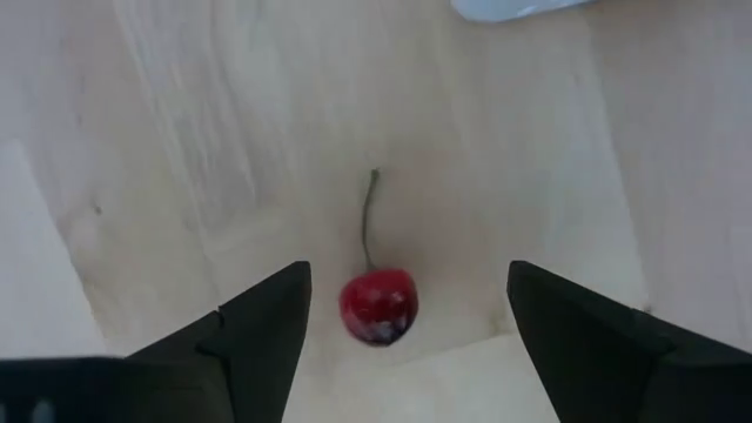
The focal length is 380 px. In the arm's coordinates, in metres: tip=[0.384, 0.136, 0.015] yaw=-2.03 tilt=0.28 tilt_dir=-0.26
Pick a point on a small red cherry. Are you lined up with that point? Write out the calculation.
Small red cherry: pixel (378, 307)
Spot straight below the gripper: (413, 270)
Error right in the picture ≈ -0.011 m
Error up in the picture ≈ -0.009 m
Picture right, in the arm's axes = (cos(yaw), sin(yaw)) = (cos(-2.03), sin(-2.03)) = (-0.443, -0.896)
Picture up, in the arm's axes = (-sin(yaw), cos(yaw)) = (0.896, -0.443)
Move = error right × picture right + error up × picture up = -0.011 × (-0.443, -0.896) + (-0.009) × (0.896, -0.443) = (-0.003, 0.014) m
Target = tip + move = (0.384, 0.136) + (-0.003, 0.014) = (0.381, 0.150) m
Length of the move = √((-0.003)² + 0.014²) = 0.014 m
Lined up (within 0.02 m)? 0.014 < 0.02, so yes
